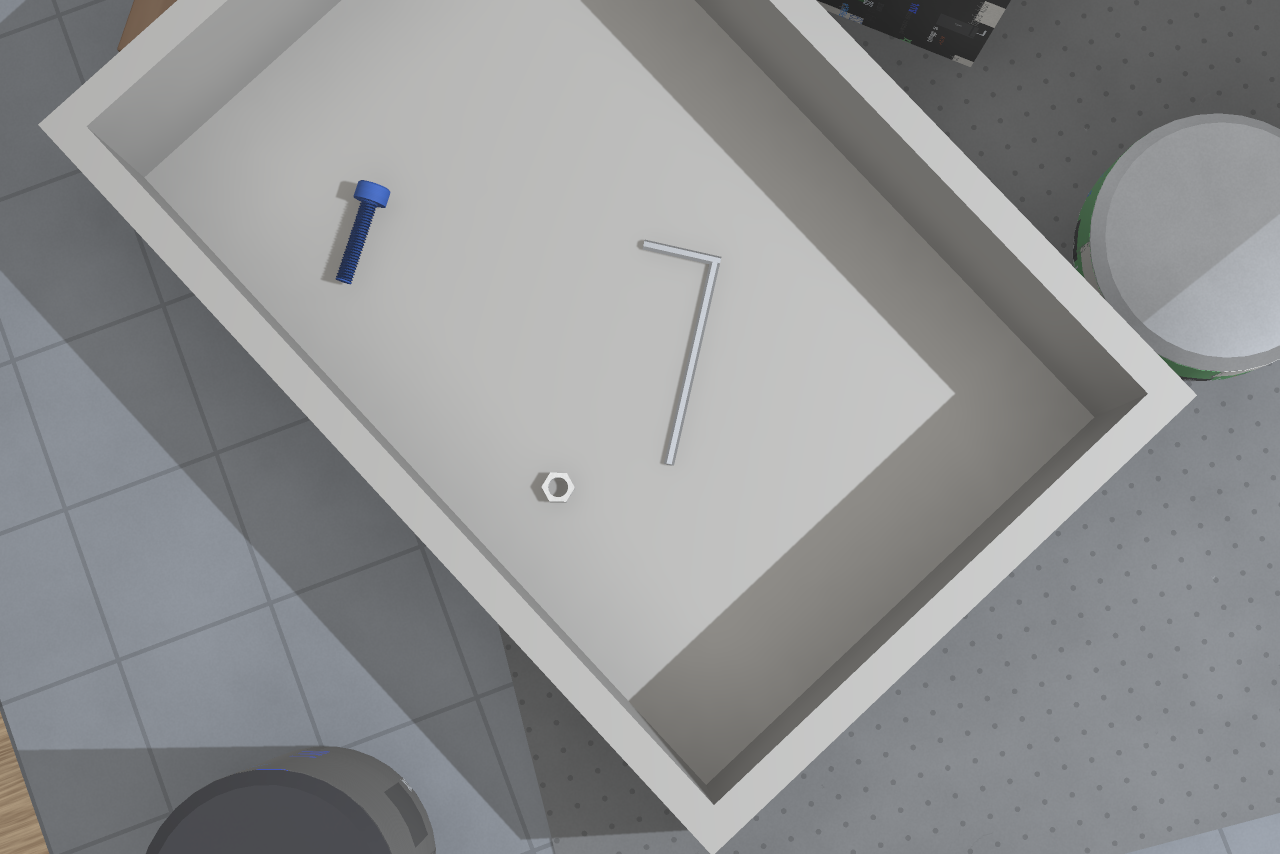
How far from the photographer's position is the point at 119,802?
0.67 metres

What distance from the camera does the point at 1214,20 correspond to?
695 millimetres

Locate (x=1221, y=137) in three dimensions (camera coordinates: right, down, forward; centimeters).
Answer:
(18.9, -9.4, 65.6)

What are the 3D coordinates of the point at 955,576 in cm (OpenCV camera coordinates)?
(9.4, 4.5, 60.3)

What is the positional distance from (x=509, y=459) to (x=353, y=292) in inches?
3.06

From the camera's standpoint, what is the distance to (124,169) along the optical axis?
614 millimetres

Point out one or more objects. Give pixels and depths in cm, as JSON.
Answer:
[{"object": "bolt", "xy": [361, 225], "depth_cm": 67.8}, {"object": "nut", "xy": [550, 480], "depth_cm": 67.2}]

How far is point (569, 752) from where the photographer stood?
672 mm

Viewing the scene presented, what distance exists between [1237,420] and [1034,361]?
0.07m

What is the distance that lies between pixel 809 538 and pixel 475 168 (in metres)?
0.17

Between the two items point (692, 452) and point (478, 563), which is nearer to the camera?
point (478, 563)

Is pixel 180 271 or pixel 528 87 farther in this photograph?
pixel 528 87

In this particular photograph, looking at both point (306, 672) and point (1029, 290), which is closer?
point (1029, 290)

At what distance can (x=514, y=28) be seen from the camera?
69.2 cm

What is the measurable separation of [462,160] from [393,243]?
0.04 m

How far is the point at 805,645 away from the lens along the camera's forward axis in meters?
0.67

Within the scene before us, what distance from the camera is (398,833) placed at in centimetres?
59.3

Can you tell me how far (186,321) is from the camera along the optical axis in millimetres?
687
